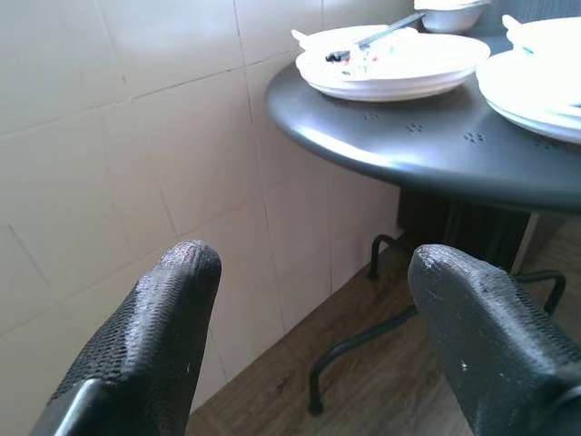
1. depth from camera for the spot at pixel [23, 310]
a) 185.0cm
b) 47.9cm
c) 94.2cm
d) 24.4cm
b) 47.9cm
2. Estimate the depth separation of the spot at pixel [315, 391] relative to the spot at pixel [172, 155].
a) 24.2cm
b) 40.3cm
a) 24.2cm
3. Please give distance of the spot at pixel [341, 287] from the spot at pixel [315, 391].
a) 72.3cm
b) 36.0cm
b) 36.0cm
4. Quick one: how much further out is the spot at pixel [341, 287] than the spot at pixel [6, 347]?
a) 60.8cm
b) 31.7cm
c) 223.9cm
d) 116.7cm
a) 60.8cm
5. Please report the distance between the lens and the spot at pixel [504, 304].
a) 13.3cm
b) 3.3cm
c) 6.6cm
c) 6.6cm
